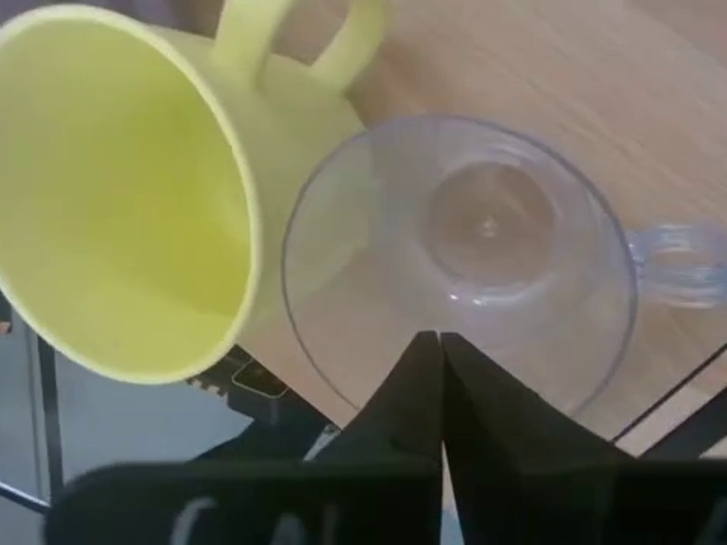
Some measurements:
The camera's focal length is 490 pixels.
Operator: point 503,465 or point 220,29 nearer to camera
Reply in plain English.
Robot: Point 503,465 sits closer.
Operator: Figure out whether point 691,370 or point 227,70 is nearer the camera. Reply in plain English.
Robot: Point 227,70 is in front.
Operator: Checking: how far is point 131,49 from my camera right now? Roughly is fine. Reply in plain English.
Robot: Close to 12 centimetres.
